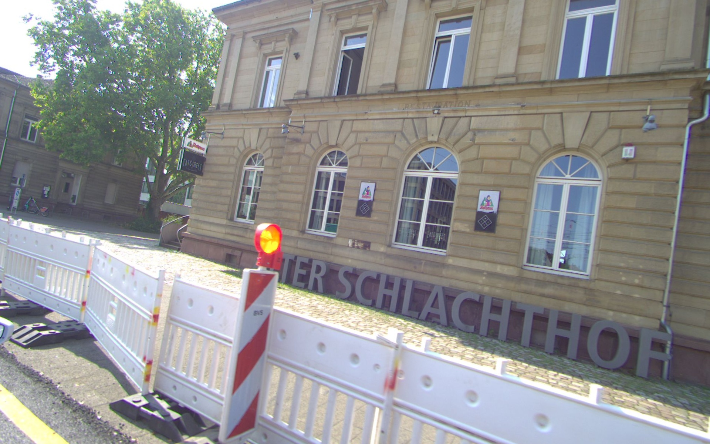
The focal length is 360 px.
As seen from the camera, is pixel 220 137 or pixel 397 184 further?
pixel 220 137

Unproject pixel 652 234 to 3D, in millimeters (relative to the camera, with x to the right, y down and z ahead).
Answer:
(5922, 52, 7298)

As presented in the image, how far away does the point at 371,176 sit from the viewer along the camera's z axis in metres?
10.7

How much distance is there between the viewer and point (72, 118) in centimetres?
2946

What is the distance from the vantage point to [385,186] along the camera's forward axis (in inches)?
410

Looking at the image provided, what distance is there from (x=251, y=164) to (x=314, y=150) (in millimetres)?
4329

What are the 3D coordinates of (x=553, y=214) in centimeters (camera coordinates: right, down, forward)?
(465, -41, 860)

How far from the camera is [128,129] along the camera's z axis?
92.6ft

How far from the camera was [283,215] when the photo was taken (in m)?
12.2

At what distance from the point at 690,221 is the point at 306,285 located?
360 inches

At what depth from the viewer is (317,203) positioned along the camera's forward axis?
12527mm

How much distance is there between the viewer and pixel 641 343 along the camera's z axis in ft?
22.2

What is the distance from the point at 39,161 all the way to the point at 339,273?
35.7 metres

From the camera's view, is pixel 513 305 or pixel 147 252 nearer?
pixel 513 305

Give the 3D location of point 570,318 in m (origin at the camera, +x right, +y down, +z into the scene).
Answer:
(4.53, 1.76, 7.74)

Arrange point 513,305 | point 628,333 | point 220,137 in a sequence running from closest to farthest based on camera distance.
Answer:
point 628,333
point 513,305
point 220,137

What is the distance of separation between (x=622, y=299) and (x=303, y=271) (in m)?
7.80

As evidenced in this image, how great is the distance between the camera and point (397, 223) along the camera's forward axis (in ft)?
34.4

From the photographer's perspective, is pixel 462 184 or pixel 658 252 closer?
pixel 658 252

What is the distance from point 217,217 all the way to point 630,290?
43.9ft

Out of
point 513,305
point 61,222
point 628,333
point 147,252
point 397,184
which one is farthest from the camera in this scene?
point 61,222

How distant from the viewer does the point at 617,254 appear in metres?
7.55

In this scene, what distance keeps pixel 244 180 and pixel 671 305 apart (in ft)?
44.7
